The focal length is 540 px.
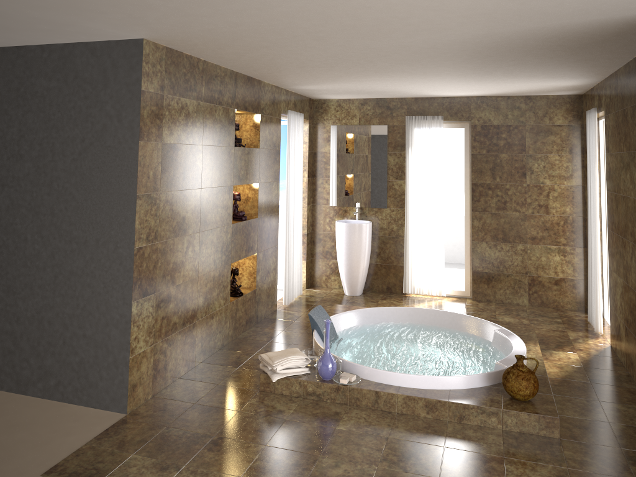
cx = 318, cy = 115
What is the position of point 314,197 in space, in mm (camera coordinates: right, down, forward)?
(-46, 1106, 7228)

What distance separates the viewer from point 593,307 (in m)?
5.47

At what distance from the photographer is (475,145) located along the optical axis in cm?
666

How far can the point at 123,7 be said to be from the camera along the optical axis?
2.96 meters

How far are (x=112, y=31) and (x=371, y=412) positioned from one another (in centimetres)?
306

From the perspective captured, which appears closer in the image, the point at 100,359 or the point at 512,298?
the point at 100,359

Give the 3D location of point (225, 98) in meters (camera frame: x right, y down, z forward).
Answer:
(-0.84, -0.15, 4.86)

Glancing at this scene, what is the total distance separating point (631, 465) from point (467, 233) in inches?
146

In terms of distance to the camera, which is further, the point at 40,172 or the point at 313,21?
the point at 40,172

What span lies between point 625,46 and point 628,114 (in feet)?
2.73

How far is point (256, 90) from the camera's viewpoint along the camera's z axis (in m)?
5.52

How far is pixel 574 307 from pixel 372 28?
15.6 feet

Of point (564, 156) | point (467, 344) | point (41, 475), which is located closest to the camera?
point (41, 475)

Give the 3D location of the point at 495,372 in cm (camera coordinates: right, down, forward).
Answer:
(126, 183, 380)

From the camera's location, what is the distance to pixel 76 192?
3777 mm

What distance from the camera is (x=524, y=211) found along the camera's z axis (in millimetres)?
6428

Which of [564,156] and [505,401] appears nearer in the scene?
[505,401]

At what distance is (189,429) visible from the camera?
333 centimetres

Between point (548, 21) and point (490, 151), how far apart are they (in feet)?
12.2

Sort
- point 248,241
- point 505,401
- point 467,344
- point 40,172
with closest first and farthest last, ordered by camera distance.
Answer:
point 505,401 < point 40,172 < point 467,344 < point 248,241

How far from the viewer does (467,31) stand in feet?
11.0

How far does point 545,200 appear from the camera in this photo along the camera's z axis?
6.37 metres

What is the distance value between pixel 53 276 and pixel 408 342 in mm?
2970
